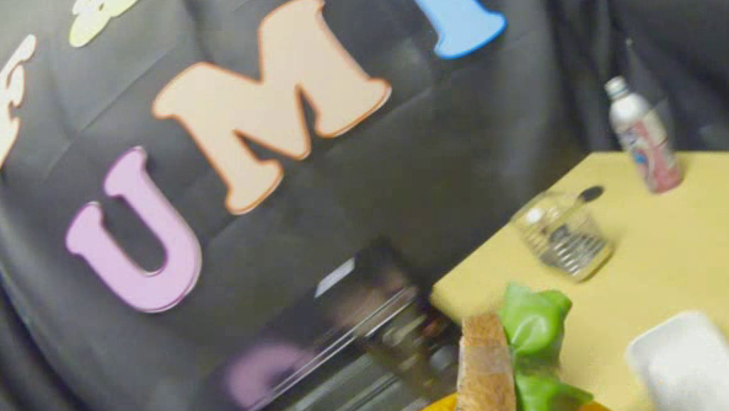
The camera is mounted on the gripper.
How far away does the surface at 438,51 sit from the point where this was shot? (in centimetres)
70.8
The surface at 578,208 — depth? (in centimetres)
41.6
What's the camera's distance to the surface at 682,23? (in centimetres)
57.2
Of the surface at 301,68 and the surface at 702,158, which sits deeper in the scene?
surface at 301,68
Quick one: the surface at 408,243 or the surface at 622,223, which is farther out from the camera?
surface at 408,243
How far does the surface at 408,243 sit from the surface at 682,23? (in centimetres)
78.6
